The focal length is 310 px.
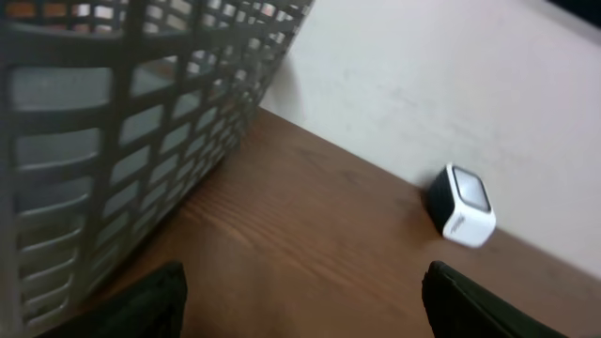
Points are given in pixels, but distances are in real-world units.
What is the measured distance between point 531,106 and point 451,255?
305 millimetres

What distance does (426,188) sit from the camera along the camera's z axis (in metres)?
0.639

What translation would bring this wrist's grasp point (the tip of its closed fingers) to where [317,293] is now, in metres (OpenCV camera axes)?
(0.016, 0.091, 0.212)

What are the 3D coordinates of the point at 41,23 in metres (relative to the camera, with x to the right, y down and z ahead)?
(-0.283, -0.158, 0.328)

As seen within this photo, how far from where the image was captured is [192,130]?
7.37 inches

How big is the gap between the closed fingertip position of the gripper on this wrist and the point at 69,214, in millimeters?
92

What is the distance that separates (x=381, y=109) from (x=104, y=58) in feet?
1.795

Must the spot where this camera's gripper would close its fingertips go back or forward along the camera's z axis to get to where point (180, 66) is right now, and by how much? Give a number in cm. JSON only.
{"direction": "forward", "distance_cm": 2.9}

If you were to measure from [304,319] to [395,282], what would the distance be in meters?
0.146

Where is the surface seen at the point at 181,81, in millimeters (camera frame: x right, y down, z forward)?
(-53, -39, 133)

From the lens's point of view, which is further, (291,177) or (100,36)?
(291,177)

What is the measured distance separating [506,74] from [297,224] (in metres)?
0.446

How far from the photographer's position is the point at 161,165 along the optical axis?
173 mm

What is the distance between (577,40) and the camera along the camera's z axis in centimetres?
47.7

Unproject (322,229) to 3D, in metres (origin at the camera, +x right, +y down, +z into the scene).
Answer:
(0.025, 0.077, 0.393)

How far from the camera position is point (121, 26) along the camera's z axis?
8.4 centimetres

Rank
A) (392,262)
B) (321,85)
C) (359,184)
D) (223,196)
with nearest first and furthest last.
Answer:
(223,196), (392,262), (359,184), (321,85)

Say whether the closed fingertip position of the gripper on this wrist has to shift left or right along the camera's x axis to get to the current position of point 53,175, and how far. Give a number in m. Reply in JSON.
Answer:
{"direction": "left", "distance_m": 0.080}

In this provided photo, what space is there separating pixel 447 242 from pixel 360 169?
0.645 feet

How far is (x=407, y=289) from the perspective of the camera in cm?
36.9

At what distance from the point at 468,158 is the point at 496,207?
13.2cm

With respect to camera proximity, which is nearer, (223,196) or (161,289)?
(161,289)

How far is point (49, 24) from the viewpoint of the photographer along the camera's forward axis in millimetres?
336

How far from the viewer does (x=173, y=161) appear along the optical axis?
18.6cm

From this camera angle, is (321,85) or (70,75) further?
(321,85)

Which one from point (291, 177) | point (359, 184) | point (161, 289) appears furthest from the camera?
point (359, 184)

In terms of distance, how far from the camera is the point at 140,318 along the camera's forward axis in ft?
0.229
